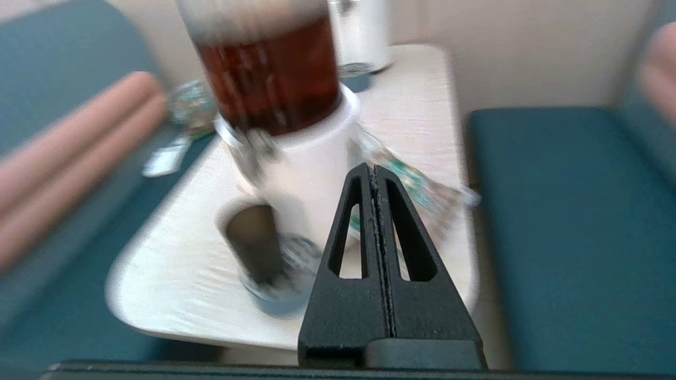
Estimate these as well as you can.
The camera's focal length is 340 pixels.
farther from camera: the cup located at <254, 244> than the point at <448, 151>?
no

Depth of the point at <262, 87> from the viewer, in m? Round it.
~0.41 metres

What's the depth of the point at <165, 98> in this frame, in m? Round it.
~1.58 metres

Work out how far the cup located at <254, 244> is from the point at <262, 87>. Give it in m. Round it.
~0.20 metres

distance from camera to the point at <627, 29>, in m? Round it.
~1.18 metres

For this image, determine the depth of the point at <92, 109>. Give it in m. Round it.
~1.26 metres

